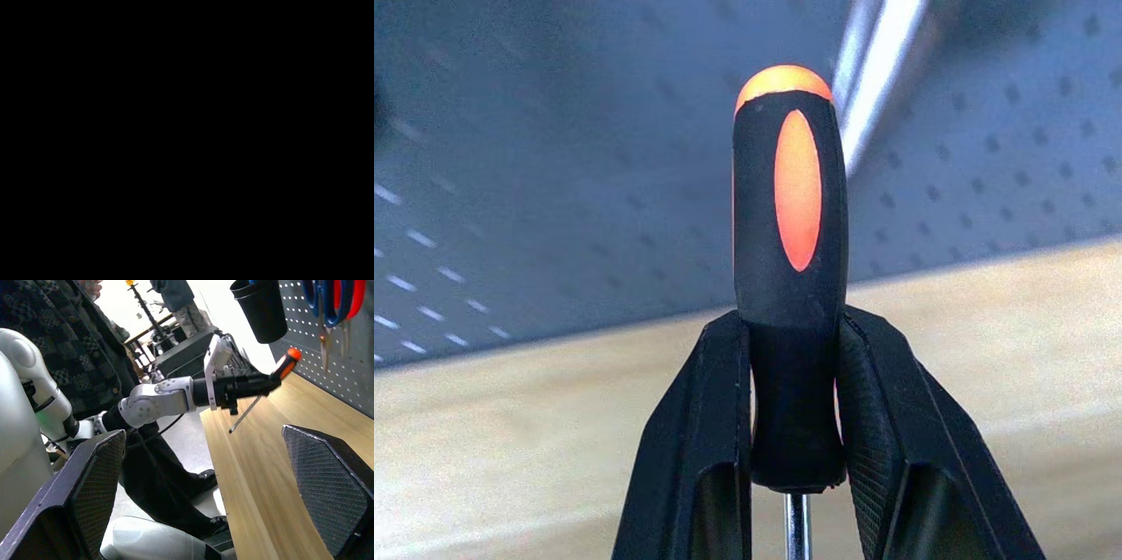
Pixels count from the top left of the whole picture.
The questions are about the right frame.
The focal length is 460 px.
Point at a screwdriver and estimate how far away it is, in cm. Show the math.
Position in the image: (790, 267)
Endpoints: (739, 313), (839, 311)
Size in pixels = √((839 - 739)² + (313 - 311)²) = 100 px
Physical size ≈ 1.9 cm
Distance = focal length · physical size / size in pixels = 460 · 1.9 / 100 = 8.7 cm
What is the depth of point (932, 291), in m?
0.268
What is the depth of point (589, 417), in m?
0.240
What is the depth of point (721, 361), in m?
0.077
